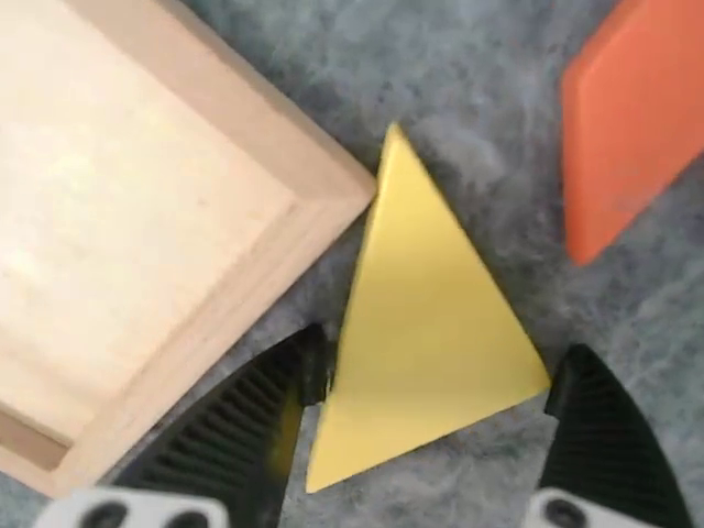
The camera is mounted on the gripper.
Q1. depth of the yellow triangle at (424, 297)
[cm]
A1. 10.4

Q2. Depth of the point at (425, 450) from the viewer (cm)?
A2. 13.3

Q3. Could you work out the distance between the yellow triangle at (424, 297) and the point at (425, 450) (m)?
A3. 0.053

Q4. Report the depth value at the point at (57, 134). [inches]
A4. 3.7

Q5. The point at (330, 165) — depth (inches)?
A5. 3.6

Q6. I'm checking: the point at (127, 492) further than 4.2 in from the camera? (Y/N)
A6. N

